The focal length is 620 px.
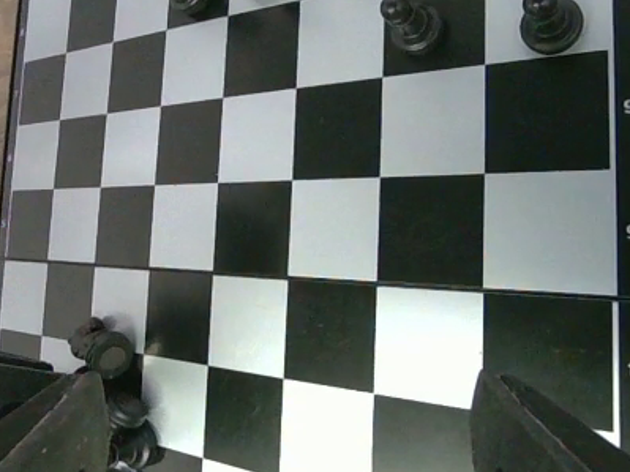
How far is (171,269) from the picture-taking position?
0.758 ft

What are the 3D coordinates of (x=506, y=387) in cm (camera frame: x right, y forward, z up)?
(2.7, 9.0, -2.1)

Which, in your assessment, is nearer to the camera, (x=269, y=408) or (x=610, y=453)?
(x=610, y=453)

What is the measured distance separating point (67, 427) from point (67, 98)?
222 mm

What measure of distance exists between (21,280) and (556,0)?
245 millimetres

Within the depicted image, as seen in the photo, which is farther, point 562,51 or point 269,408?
point 269,408

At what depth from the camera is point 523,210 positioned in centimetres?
17.0

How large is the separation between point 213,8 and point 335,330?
0.13 meters

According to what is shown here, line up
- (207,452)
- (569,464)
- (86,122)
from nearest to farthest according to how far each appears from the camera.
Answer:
(569,464) → (207,452) → (86,122)

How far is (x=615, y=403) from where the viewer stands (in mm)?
158

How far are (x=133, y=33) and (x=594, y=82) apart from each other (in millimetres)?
179

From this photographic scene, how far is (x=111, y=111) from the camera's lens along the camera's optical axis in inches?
10.00

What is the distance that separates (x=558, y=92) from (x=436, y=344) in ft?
0.25

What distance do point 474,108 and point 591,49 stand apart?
33 millimetres

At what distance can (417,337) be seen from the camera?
18.2cm

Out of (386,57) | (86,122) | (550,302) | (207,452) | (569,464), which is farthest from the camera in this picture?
(86,122)

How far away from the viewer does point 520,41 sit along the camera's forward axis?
172 millimetres

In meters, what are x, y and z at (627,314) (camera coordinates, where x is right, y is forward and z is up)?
(0.077, 0.157, -0.019)

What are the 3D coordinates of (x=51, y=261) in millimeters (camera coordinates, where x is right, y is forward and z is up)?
(-117, 267, -11)

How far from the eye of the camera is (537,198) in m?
0.17

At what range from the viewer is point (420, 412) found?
0.18 meters

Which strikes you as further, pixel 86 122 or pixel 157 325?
pixel 86 122

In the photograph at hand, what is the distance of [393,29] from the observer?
18.2 cm
